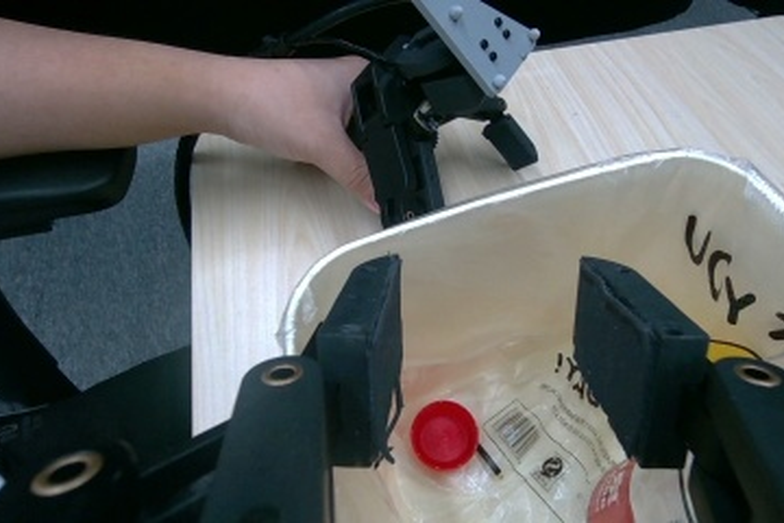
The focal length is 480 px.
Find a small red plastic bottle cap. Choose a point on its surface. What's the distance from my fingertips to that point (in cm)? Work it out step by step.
Where the fingertips would meet: pixel (485, 288), depth ≈ 11.2 cm
Small red plastic bottle cap: pixel (443, 430), depth ≈ 23.3 cm
Forward = object depth - fingertip depth = 23.3 - 11.2 = 12.1 cm
Right of the fingertips ≈ -1.1 cm
Down from the fingertips ≈ 7.7 cm
Distance = √(forward² + right² + down²) = √(12.1² + (-1.1)² + 7.7²) = 14.4 cm
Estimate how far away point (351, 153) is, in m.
0.276
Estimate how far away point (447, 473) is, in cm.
23.0
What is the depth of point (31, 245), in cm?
104.6
